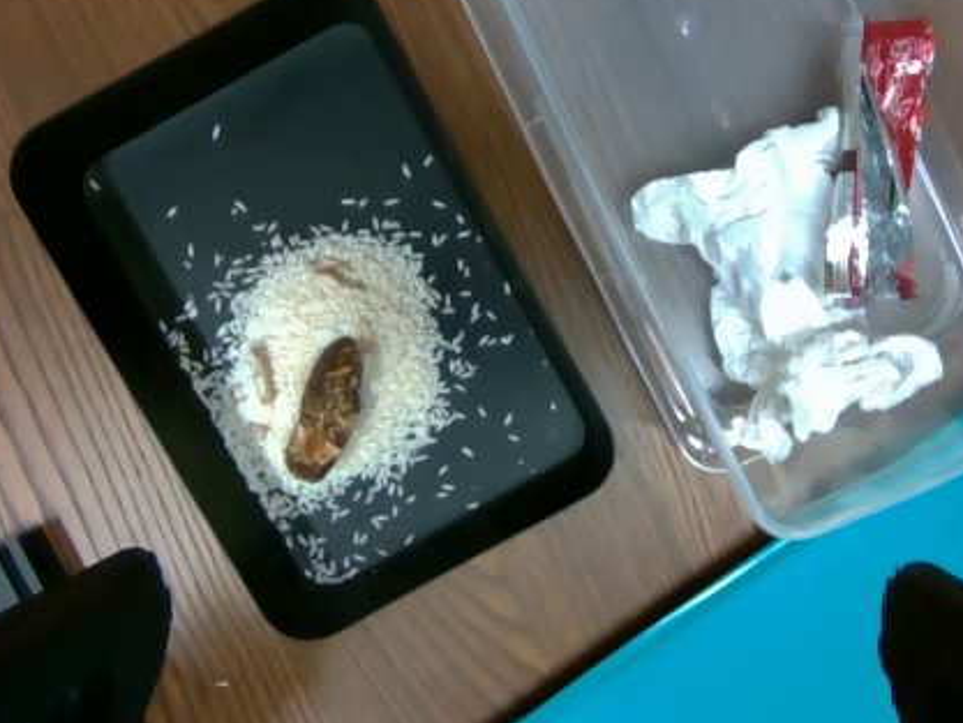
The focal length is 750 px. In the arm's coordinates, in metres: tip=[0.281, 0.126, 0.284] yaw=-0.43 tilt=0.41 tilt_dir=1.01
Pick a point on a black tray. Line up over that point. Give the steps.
Black tray: at (292, 79)
Spot straight below the gripper: (494, 365)
Offset right in the image ≈ -0.101 m
Offset up in the image ≈ 0.141 m
Image right, in the arm's axes = (cos(yaw), sin(yaw)) = (cos(-0.43), sin(-0.43)) = (0.909, -0.417)
Image up, in the arm's axes = (-sin(yaw), cos(yaw)) = (0.417, 0.909)
Move = offset right × image right + offset up × image up = -0.101 × (0.909, -0.417) + 0.141 × (0.417, 0.909) = (-0.033, 0.170) m
Target = tip + move = (0.281, 0.126) + (-0.033, 0.170) = (0.248, 0.296) m
Length of the move = √((-0.033)² + 0.170²) = 0.173 m
Lined up before the move (within 0.02 m)? 0.173 ≥ 0.02, so no
